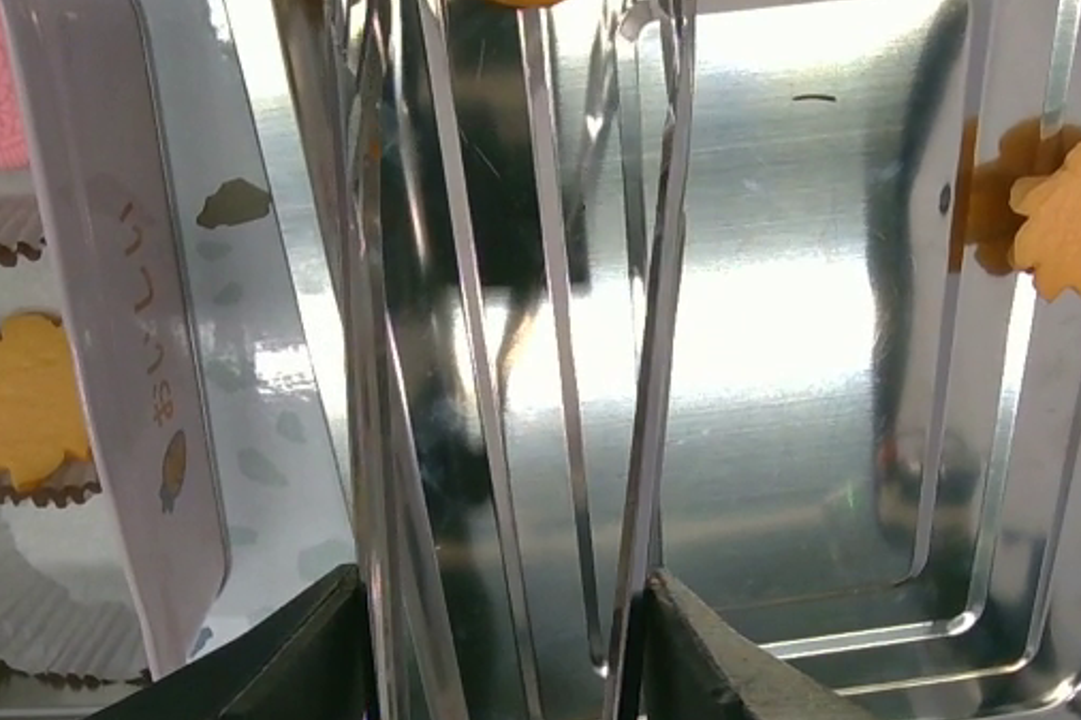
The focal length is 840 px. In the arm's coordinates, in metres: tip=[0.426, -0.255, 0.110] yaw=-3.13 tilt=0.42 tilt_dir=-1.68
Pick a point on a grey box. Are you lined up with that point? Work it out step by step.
Grey box: at (131, 351)
Going straight down, the gripper lands at: (497, 394)
Offset right in the image ≈ -0.081 m
Offset up in the image ≈ 0.025 m
Image right, in the arm's axes = (cos(yaw), sin(yaw)) = (cos(-3.13), sin(-3.13)) = (-1.000, -0.012)
Image up, in the arm's axes = (-sin(yaw), cos(yaw)) = (0.012, -1.000)
Move = offset right · image right + offset up · image up = -0.081 · (-1.000, -0.012) + 0.025 · (0.012, -1.000) = (0.081, -0.024) m
New position = tip + move = (0.426, -0.255) + (0.081, -0.024) = (0.507, -0.279) m
Distance to move = √(0.081² + (-0.024)²) = 0.084 m
Lined up (within 0.02 m)? 0.084 ≥ 0.02, so no
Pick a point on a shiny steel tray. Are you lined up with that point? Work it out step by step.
Shiny steel tray: at (793, 458)
Going straight down, the gripper lands at: (497, 394)
Offset right in the image ≈ 0.087 m
Offset up in the image ≈ -0.022 m
Image right, in the arm's axes = (cos(yaw), sin(yaw)) = (cos(-3.13), sin(-3.13)) = (-1.000, -0.012)
Image up, in the arm's axes = (-sin(yaw), cos(yaw)) = (0.012, -1.000)
Move = offset right · image right + offset up · image up = 0.087 · (-1.000, -0.012) + (-0.022) · (0.012, -1.000) = (-0.087, 0.021) m
New position = tip + move = (0.426, -0.255) + (-0.087, 0.021) = (0.339, -0.234) m
Distance to move = √((-0.087)² + 0.021²) = 0.089 m
Lined up (within 0.02 m)? 0.089 ≥ 0.02, so no
